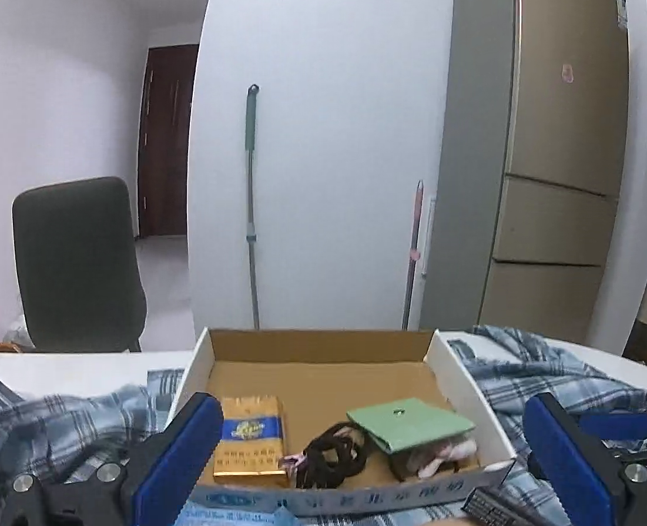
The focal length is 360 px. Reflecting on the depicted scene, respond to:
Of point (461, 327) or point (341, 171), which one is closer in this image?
point (461, 327)

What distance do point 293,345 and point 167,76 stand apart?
4138 mm

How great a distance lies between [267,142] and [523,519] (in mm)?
1315

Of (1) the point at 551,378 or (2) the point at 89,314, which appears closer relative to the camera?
(1) the point at 551,378

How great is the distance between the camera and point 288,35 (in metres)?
1.161

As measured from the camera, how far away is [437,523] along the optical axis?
17.7 centimetres

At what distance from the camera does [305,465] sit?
217 millimetres

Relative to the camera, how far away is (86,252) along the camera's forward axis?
83.4cm

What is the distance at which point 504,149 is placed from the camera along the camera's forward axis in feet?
2.975

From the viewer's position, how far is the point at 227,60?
3.805 ft

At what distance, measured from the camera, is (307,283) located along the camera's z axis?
4.751 ft

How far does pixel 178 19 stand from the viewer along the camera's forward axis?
3.137 meters

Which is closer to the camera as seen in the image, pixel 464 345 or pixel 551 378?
pixel 551 378

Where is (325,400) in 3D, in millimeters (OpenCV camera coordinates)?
(0, 127, 320)

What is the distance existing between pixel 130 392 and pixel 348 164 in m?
1.180

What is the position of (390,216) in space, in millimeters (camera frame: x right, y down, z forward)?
(263, -186, 1414)

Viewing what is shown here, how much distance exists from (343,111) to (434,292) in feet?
2.618
